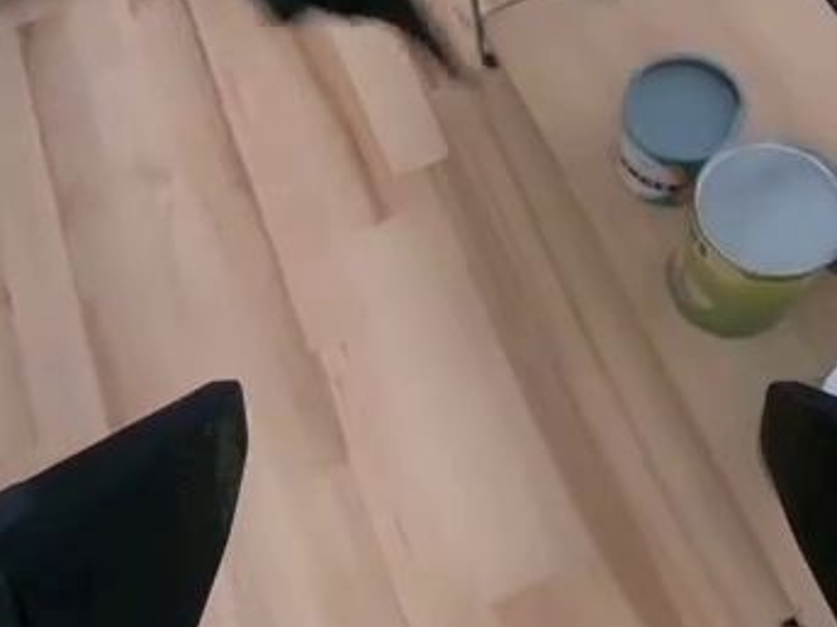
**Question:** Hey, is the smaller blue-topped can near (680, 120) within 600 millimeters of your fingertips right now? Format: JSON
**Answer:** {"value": true}

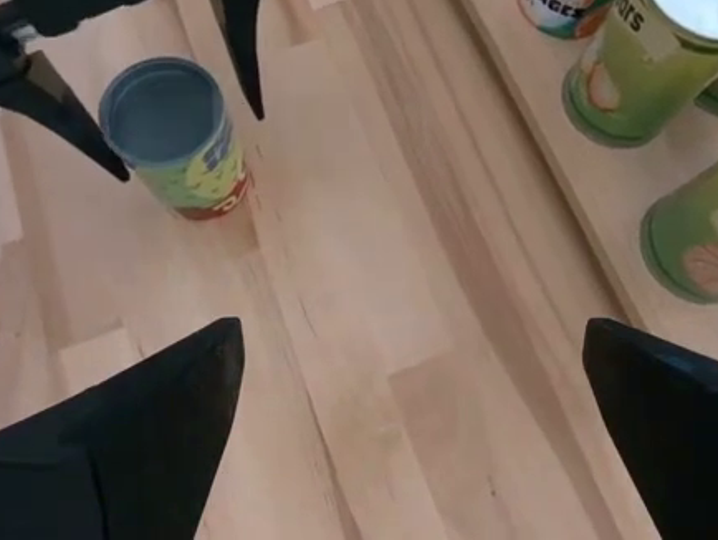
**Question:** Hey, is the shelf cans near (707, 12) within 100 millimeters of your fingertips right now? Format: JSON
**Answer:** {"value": false}

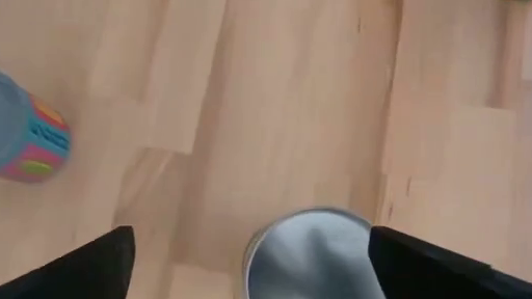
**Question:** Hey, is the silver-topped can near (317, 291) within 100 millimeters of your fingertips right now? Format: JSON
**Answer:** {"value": true}

